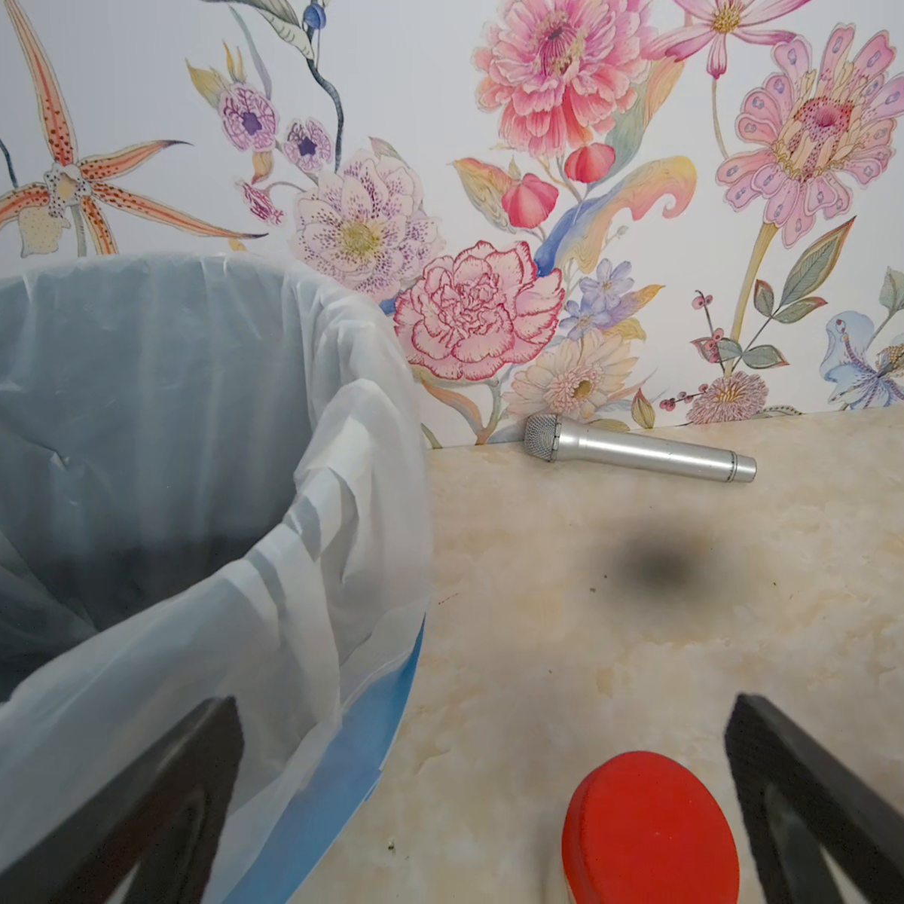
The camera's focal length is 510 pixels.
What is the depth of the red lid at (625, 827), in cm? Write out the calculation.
Actual size ≈ 6.8 cm
Edges: (564, 827), (729, 827)
Size in pixels = 729 - 564 = 165 px
Depth = focal length · actual size / size in pixels = 510 · 6.8 / 165 = 21.0 cm
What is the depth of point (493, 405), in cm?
53.4
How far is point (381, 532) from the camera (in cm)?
20.5
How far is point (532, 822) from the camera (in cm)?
32.3
